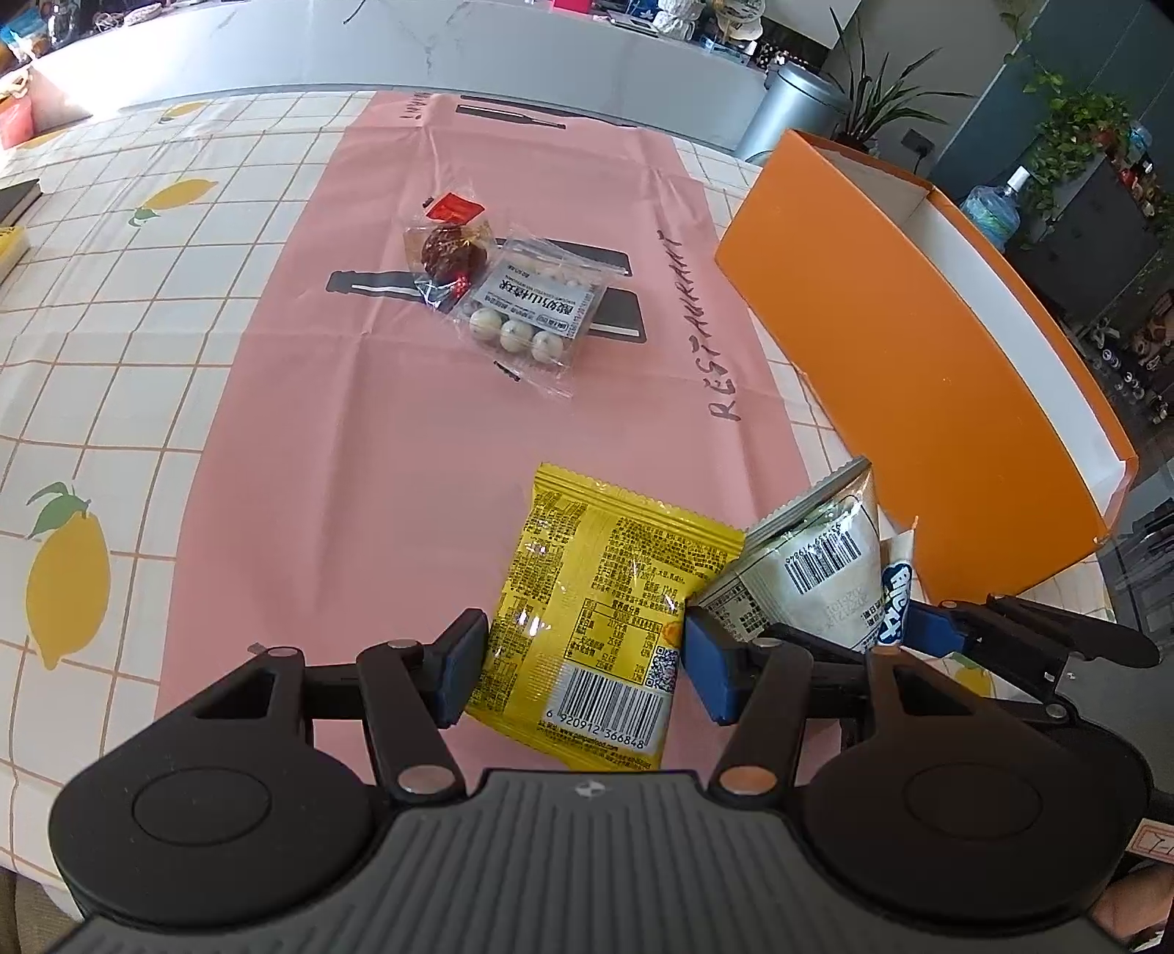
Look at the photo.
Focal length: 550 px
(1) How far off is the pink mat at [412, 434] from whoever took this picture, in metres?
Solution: Depth: 0.22 metres.
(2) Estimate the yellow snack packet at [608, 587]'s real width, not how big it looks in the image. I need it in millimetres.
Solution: Close to 51 millimetres.
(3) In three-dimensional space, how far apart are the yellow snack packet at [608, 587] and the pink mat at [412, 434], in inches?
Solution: 5 inches
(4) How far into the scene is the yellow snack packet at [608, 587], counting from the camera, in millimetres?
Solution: 148 millimetres.
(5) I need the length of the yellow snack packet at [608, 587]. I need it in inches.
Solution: I'd say 3 inches.
